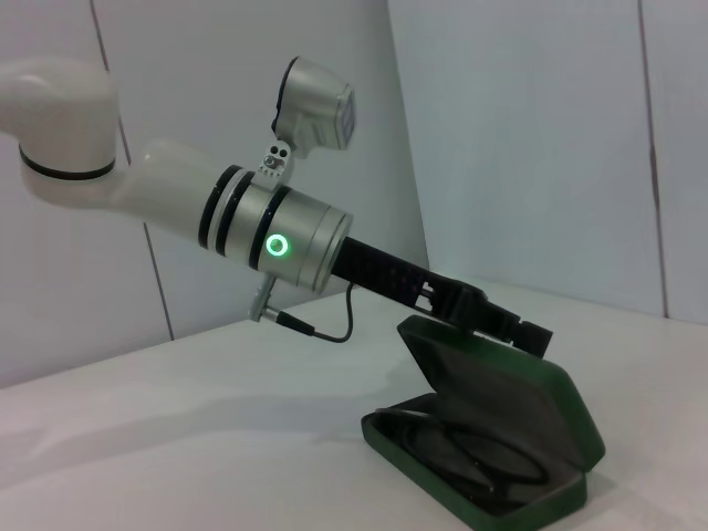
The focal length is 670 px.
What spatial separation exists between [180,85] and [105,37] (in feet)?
0.305

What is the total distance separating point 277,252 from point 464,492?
0.179 m

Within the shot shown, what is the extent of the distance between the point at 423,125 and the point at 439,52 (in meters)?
0.102

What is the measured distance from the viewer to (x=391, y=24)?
90.9cm

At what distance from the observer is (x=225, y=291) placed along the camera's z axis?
854 mm

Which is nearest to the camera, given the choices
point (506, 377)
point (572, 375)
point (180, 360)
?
point (506, 377)

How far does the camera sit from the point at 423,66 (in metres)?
0.861

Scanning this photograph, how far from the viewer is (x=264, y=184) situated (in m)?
0.417

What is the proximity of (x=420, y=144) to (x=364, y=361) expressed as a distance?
0.371 meters

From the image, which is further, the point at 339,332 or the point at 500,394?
the point at 339,332

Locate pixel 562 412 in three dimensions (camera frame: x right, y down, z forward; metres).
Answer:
(0.110, 0.080, 0.370)

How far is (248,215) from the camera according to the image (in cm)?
40.7

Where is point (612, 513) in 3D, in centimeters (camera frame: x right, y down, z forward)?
(13.8, 13.6, 37.3)

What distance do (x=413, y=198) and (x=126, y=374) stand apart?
1.517 feet

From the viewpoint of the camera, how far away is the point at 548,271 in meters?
0.762

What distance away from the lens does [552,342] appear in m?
0.631

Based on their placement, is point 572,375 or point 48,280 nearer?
point 572,375

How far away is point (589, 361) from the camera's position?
57.7cm

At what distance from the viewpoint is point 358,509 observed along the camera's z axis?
0.415 metres

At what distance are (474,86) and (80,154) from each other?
0.511 m

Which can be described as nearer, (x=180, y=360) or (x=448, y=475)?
(x=448, y=475)

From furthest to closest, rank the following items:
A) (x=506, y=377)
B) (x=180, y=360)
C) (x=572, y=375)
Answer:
(x=180, y=360) > (x=572, y=375) > (x=506, y=377)

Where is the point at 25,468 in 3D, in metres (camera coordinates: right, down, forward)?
(-0.268, 0.161, 0.541)
